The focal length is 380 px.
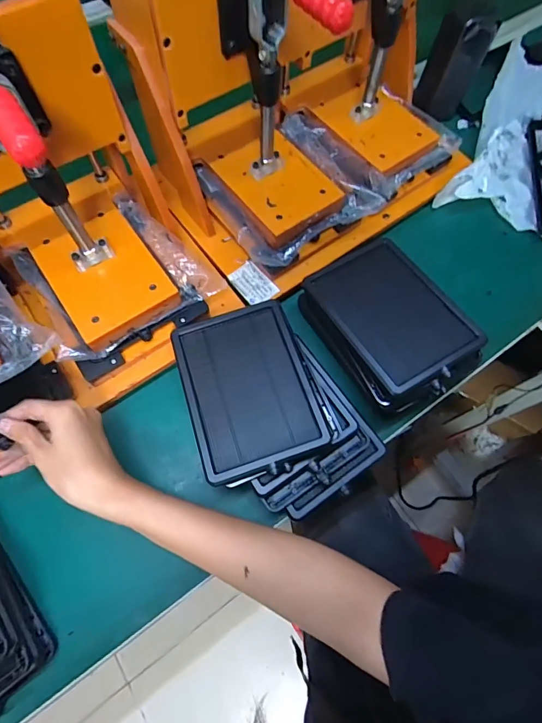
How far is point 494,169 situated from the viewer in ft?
1.702

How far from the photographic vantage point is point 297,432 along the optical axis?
35.0 centimetres

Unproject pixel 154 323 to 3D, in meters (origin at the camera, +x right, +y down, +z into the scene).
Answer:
(-0.122, -0.040, 0.404)

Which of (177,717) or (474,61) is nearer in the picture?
(474,61)

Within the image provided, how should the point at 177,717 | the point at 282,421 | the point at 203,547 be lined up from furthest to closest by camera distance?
the point at 177,717 > the point at 282,421 > the point at 203,547

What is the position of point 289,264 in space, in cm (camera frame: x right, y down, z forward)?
(2.2, -11.2, 44.4)

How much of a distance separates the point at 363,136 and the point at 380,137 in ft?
0.067

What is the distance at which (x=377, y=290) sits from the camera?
0.405m

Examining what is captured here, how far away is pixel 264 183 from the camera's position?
0.449m

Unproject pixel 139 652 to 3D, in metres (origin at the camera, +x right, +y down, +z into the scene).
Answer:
(-0.330, 0.734, 0.965)

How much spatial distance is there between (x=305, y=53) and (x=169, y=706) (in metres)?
1.313

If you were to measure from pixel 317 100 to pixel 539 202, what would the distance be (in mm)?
319

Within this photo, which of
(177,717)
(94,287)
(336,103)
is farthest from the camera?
(177,717)

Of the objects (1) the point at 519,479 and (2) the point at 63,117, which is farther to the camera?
(1) the point at 519,479

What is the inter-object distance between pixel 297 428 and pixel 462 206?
39.7 cm

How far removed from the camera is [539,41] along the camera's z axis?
0.612m

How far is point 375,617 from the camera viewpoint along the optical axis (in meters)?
0.277

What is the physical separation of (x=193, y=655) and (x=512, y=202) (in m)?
1.209

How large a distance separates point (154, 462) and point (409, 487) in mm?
883

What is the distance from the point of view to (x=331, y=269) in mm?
424

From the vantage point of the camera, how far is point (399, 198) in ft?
1.623

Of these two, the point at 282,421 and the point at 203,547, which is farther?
the point at 282,421

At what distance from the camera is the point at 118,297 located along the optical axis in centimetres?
38.8
